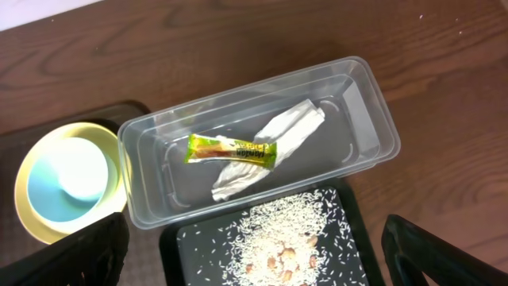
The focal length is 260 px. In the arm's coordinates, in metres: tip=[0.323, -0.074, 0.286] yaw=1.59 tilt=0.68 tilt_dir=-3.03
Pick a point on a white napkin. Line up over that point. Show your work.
White napkin: at (288, 129)
Spot straight below the gripper: (267, 214)
Error right in the image ≈ 0.032 m
Error up in the image ≈ 0.119 m
Image right, in the arm's axes = (cos(yaw), sin(yaw)) = (cos(1.59), sin(1.59)) = (-0.019, 1.000)
Image up, in the arm's axes = (-sin(yaw), cos(yaw)) = (-1.000, -0.019)
Move = error right * image right + error up * image up = 0.032 * (-0.019, 1.000) + 0.119 * (-1.000, -0.019) = (-0.120, 0.030) m
Goal = tip + move = (0.323, -0.074) + (-0.120, 0.030) = (0.203, -0.044) m
Distance to move = sqrt((-0.120)^2 + 0.030^2) = 0.124 m
Lined up already (within 0.02 m)? 0.124 >= 0.02, so no
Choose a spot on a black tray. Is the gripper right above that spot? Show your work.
Black tray: at (207, 222)
Spot straight below the gripper: (267, 214)
Error right in the image ≈ -0.088 m
Error up in the image ≈ -0.013 m
Image right, in the arm's axes = (cos(yaw), sin(yaw)) = (cos(1.59), sin(1.59)) = (-0.019, 1.000)
Image up, in the arm's axes = (-sin(yaw), cos(yaw)) = (-1.000, -0.019)
Move = error right * image right + error up * image up = -0.088 * (-0.019, 1.000) + (-0.013) * (-1.000, -0.019) = (0.015, -0.088) m
Goal = tip + move = (0.323, -0.074) + (0.015, -0.088) = (0.338, -0.162) m
Distance to move = sqrt(0.015^2 + (-0.088)^2) = 0.089 m
Lined up (within 0.02 m)? 0.089 >= 0.02, so no
